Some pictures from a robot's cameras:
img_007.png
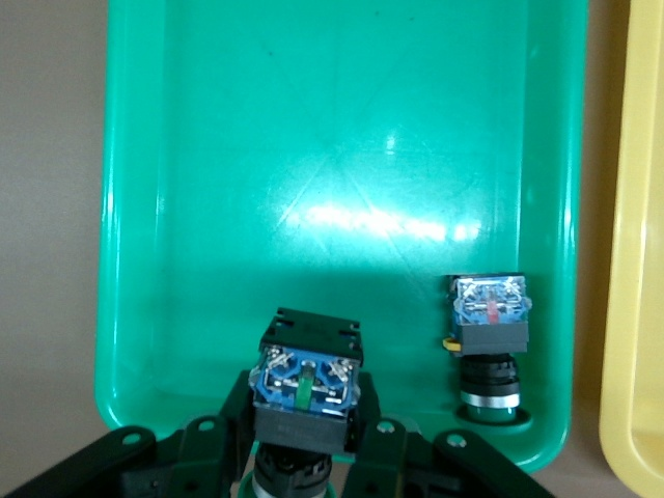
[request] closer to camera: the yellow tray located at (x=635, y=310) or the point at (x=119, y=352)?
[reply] the yellow tray located at (x=635, y=310)
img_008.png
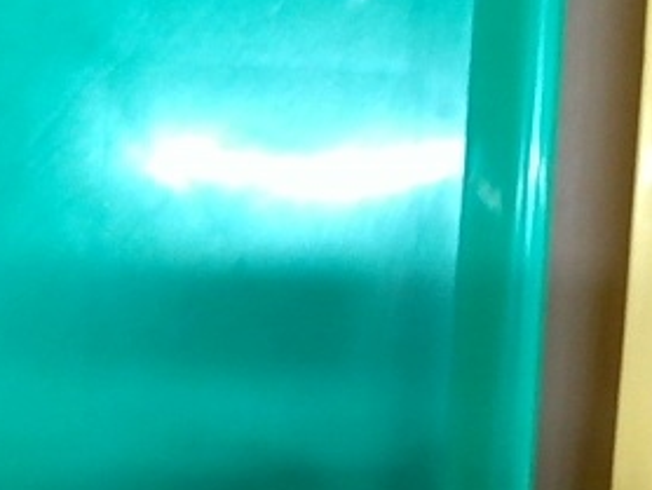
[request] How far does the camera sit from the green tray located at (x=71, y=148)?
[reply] 10.3 in
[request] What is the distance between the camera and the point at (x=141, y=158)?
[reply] 10.3 in
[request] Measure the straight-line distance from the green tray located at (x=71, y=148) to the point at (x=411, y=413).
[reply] 4.9 in
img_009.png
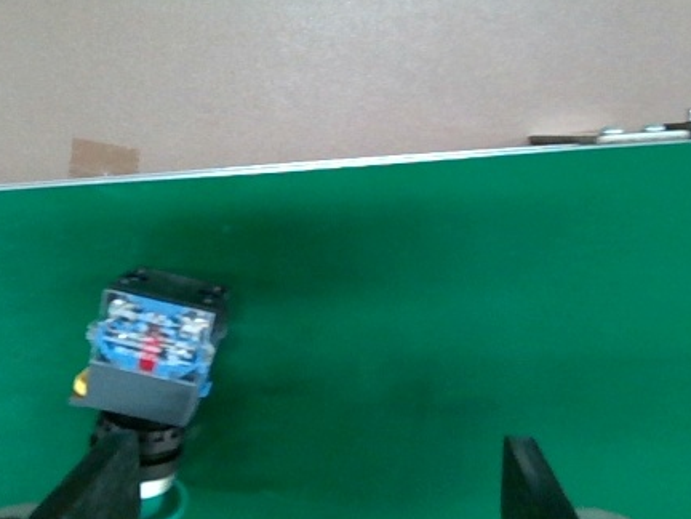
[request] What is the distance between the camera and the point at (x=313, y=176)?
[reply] 8.0 in
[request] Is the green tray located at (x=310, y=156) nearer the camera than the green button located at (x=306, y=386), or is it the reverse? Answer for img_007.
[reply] the green button
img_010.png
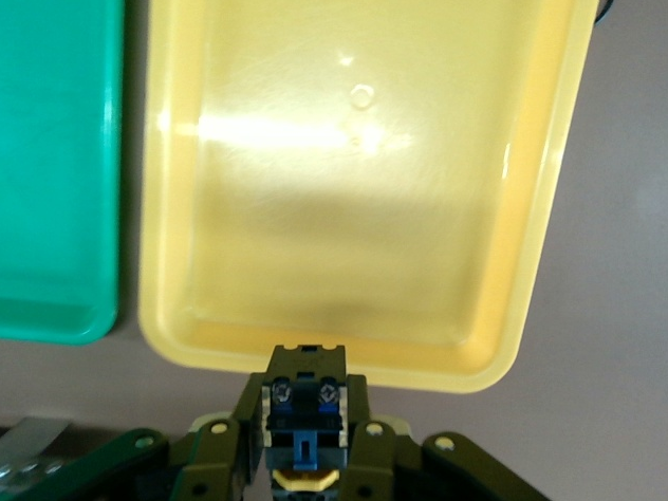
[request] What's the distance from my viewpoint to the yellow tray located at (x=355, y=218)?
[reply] 11.6 in
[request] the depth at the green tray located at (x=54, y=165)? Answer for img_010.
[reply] 11.1 in
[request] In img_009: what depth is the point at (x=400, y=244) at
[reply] 8.1 in
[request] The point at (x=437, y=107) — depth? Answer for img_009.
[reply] 10.4 in
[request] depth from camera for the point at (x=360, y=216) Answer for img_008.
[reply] 10.3 in
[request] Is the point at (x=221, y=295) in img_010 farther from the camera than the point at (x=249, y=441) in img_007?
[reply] yes
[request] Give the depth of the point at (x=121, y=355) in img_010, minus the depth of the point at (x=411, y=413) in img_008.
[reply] 1.9 in
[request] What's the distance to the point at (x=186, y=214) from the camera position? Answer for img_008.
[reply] 10.3 in
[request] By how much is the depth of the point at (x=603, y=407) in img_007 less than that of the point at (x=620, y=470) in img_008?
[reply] 1.6 in
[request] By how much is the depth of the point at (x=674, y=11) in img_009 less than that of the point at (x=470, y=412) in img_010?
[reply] 2.8 in
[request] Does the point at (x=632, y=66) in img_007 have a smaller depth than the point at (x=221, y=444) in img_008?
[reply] yes
